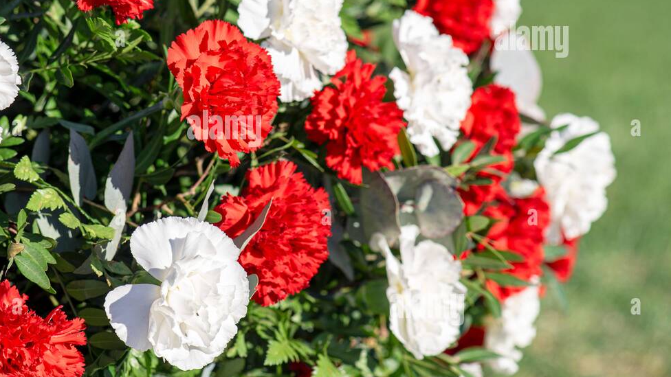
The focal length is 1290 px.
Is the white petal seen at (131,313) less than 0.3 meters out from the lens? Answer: No
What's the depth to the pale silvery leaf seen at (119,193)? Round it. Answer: Approx. 0.62 meters
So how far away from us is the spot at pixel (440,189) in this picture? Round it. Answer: Approx. 0.70 meters
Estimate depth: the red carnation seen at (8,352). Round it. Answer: Approx. 0.57 meters
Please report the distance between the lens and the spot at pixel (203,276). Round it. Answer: Approx. 0.57 meters
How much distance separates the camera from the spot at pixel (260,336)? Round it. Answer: Approx. 0.68 meters
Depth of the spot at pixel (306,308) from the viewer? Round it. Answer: Approx. 0.71 meters
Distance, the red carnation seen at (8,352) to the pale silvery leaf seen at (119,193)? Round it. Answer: Approx. 0.10 meters
